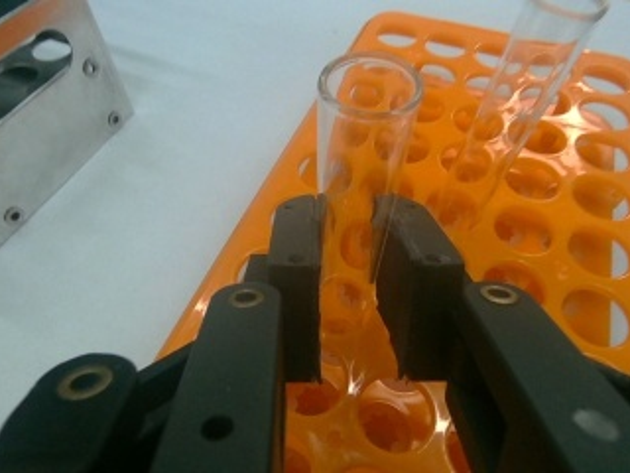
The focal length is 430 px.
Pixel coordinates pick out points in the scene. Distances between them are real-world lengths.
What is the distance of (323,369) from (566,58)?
8.7cm

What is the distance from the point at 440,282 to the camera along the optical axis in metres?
0.076

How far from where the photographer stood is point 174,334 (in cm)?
10.1

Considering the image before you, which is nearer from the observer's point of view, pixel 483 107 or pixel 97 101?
pixel 483 107

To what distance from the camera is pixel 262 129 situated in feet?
0.749

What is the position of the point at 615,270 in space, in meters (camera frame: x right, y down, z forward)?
(0.090, 0.010, 0.128)

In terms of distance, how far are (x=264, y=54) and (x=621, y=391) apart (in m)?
0.256

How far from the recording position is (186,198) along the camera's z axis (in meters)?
0.202

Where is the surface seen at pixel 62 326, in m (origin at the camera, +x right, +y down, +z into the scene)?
(-0.099, 0.035, 0.166)

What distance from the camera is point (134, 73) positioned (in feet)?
0.839

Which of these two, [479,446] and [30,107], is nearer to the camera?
[479,446]

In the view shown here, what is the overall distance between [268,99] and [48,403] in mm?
212

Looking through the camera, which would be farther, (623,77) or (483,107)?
(623,77)

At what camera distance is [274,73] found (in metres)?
0.255

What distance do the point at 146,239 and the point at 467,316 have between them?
15.5 cm

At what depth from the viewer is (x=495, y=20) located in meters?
0.276

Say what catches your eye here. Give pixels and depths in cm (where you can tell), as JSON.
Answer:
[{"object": "orange rack", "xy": [589, 168], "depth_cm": 14.4}, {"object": "clear test tube", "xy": [369, 127]}]

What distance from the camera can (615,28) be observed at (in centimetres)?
26.9
